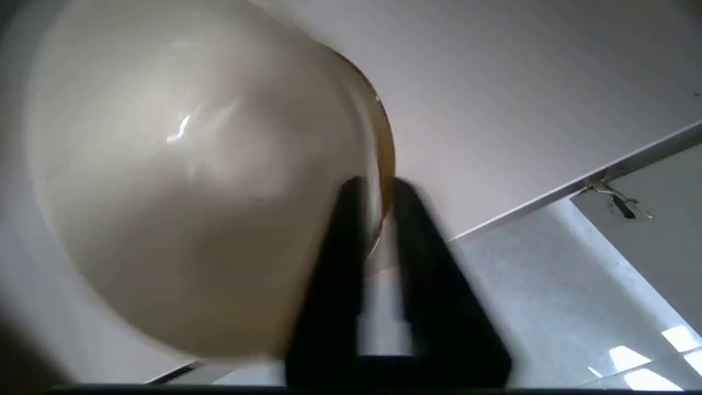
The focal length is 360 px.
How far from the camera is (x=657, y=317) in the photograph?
467mm

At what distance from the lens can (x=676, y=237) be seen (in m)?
0.30

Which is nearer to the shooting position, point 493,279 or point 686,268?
point 686,268

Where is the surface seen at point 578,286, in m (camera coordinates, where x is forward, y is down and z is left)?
(0.503, 0.128, -0.324)

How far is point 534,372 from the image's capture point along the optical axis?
1.679 ft

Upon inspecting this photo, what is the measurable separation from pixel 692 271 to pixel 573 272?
0.666ft

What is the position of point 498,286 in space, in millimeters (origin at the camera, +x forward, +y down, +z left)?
(539, 137, -226)

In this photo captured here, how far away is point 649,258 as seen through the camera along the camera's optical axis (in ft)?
1.18

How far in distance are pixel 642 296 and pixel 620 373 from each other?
106 mm

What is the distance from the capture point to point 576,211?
0.52 m

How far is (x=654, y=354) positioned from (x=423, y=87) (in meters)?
0.51

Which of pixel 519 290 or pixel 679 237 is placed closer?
pixel 679 237

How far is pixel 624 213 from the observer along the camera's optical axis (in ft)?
1.12

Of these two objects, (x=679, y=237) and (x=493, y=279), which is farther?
(x=493, y=279)

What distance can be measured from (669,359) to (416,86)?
0.53 meters

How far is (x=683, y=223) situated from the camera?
0.899 ft

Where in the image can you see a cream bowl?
(188,165)

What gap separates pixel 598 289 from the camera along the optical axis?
0.49 m
